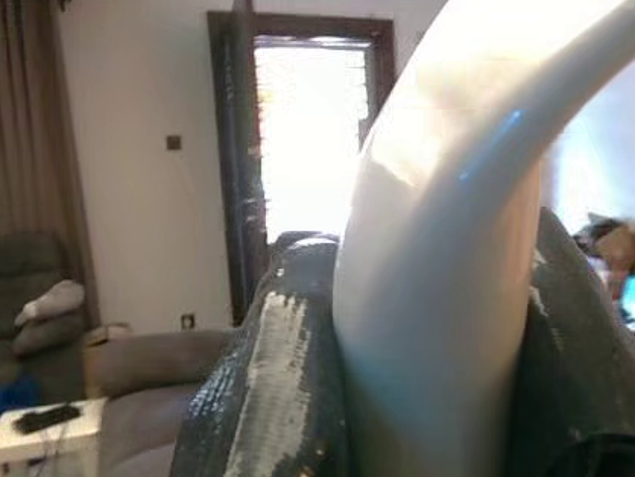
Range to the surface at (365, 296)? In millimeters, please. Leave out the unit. 63
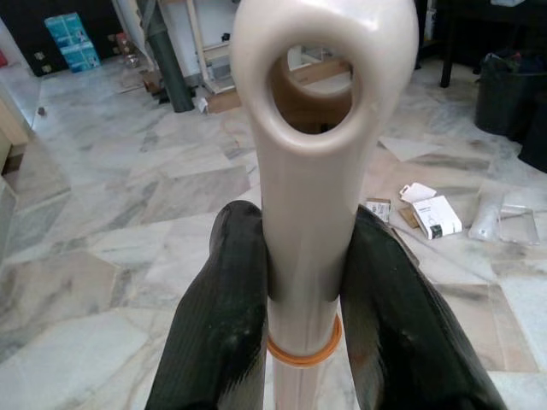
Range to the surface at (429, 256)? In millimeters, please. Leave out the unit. 1031
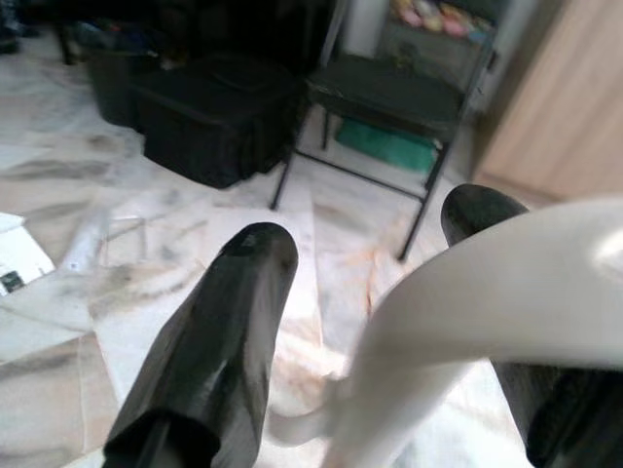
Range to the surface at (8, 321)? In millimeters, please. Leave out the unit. 811
